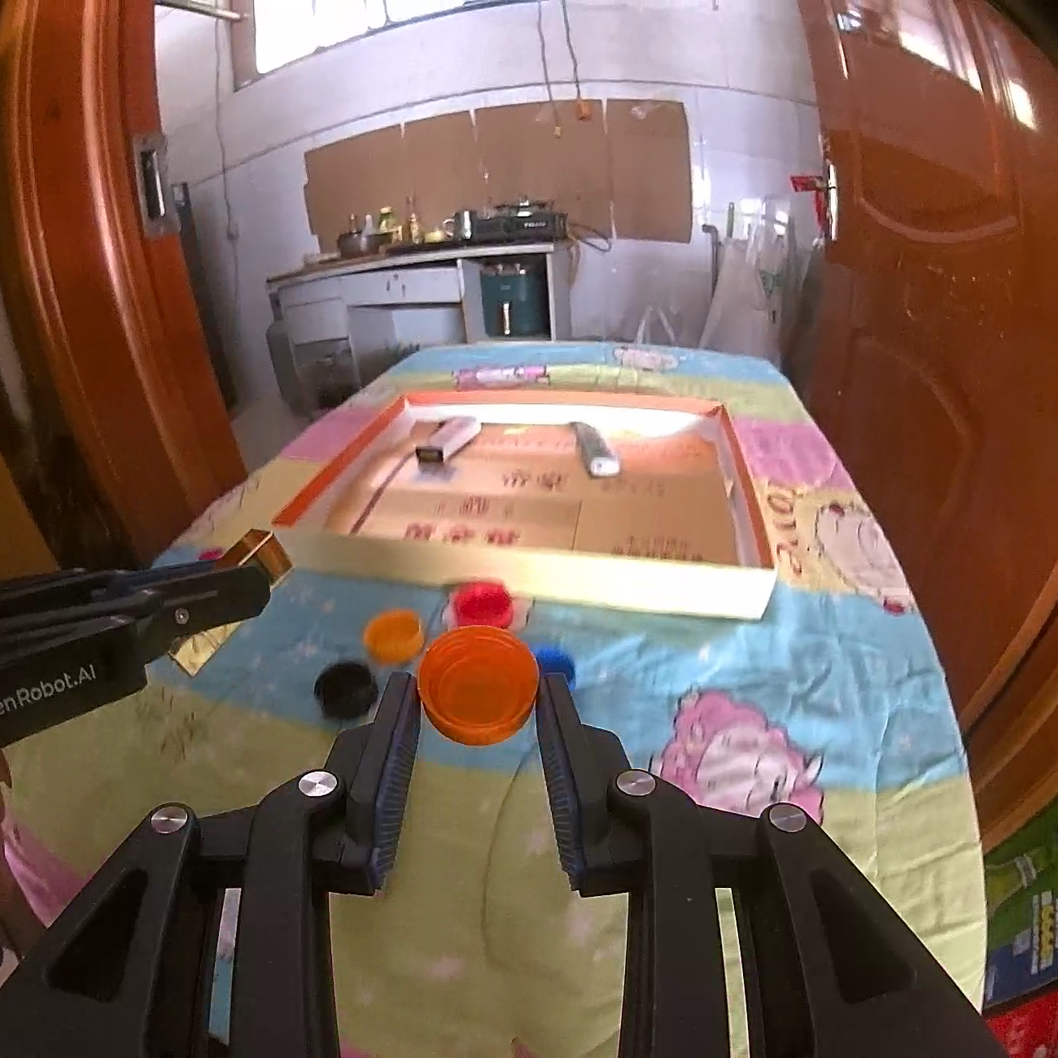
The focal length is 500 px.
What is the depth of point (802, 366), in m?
1.297
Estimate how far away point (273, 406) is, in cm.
262.2
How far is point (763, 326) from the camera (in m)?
1.192
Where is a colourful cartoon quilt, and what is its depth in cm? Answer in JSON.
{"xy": [818, 703], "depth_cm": 19.2}
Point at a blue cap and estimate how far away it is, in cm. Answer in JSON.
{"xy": [561, 659], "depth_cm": 22.4}
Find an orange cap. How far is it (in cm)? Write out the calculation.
Pixel: (479, 674)
Opposite edges: (478, 626), (478, 745)
Size in the image = 745 - 626 = 119 px
Physical size ≈ 3.0 cm
Distance = focal length × physical size / size in the image = 500 × 3.0 / 119 = 12.6 cm
